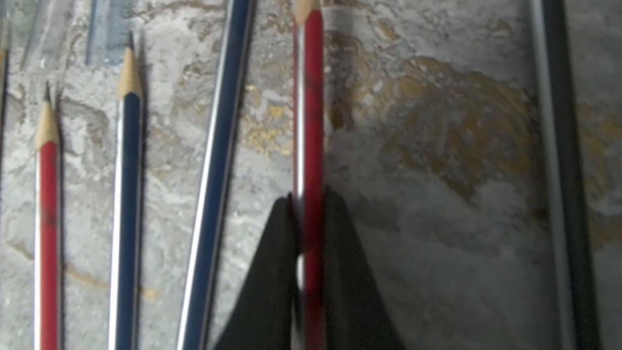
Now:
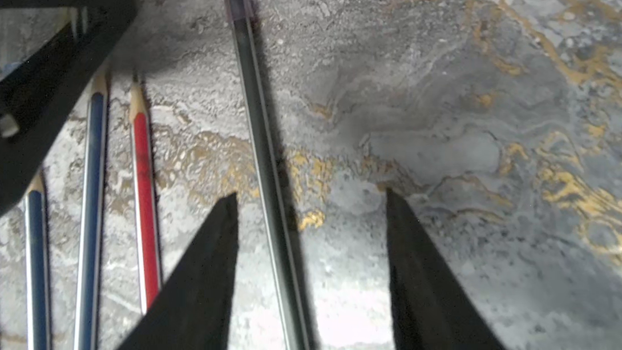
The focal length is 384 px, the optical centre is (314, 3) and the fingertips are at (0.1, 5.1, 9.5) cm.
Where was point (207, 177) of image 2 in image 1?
[421, 126]
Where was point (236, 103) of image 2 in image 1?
[490, 23]
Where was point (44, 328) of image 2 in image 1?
[132, 277]
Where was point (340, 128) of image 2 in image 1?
out of view
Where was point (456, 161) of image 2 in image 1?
out of view
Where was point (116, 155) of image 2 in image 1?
[261, 66]
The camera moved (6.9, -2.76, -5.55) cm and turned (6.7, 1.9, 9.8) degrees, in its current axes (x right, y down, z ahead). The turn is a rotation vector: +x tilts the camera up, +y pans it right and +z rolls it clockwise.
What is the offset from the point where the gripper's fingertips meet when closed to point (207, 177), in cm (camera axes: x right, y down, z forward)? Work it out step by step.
Match in image 1: (421, 126)
Lens distortion: small
With the camera's turn undone = (421, 126) rotated by (-6.7, -1.9, -9.8) degrees = (436, 156)
Shift in x = 436 - 207 = 229 px
Pixels from centre = 436 - 314 = 122 px
Depth = (focal length × move right - pixels from centre × move ahead) / shift = (384 × 6.9 - 122 × (-5.55)) / 229 = (2649.6 - (-677.1)) / 229 = 3326.7 / 229 = 14.5 cm
Right of the camera ≈ -4.0 cm
Down from the camera ≈ 6.1 cm
From the fingertips = (right, down, depth) - fingertips = (-4.0, 6.1, 14.5) - (0.1, 5.1, 9.5) = (-4.1, 1.0, 5.0) cm
Is that point where the fingertips would close? no
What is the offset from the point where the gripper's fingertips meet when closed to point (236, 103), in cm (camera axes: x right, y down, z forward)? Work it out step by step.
Match in image 1: (490, 23)
Lens distortion: small
With the camera's turn undone = (490, 23) rotated by (-6.7, -1.9, -9.8) degrees = (481, 38)
Shift in x = 481 - 236 = 245 px
Pixels from centre = 481 - 314 = 167 px
Depth = (focal length × move right - pixels from centre × move ahead) / shift = (384 × 6.9 - 167 × (-5.55)) / 245 = (2649.6 - (-926.85)) / 245 = 3576.45 / 245 = 14.6 cm
Right of the camera ≈ -3.0 cm
Down from the camera ≈ 3.6 cm
From the fingertips = (right, down, depth) - fingertips = (-3.0, 3.6, 14.6) - (0.1, 5.1, 9.5) = (-3.1, -1.5, 5.1) cm
Is that point where the fingertips would close? no
